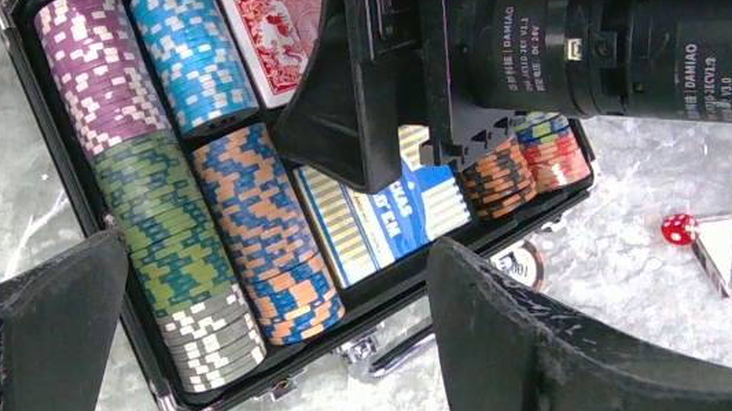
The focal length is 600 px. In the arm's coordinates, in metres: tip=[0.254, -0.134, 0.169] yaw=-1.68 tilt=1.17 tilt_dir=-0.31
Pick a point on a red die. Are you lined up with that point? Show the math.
Red die: at (681, 226)
Spot straight below the gripper: (171, 272)
Error right in the picture ≈ 0.387 m
Error up in the picture ≈ 0.050 m
Picture right, in the arm's axes = (cos(yaw), sin(yaw)) = (cos(-1.68), sin(-1.68)) = (-0.109, -0.994)
Picture up, in the arm's axes = (-sin(yaw), cos(yaw)) = (0.994, -0.109)
Move = error right × picture right + error up × picture up = 0.387 × (-0.109, -0.994) + 0.050 × (0.994, -0.109) = (0.008, -0.390) m
New position = tip + move = (0.254, -0.134) + (0.008, -0.390) = (0.262, -0.524) m
Distance to move = √(0.008² + (-0.390)²) = 0.390 m
Lined up (within 0.02 m)? 0.390 ≥ 0.02, so no
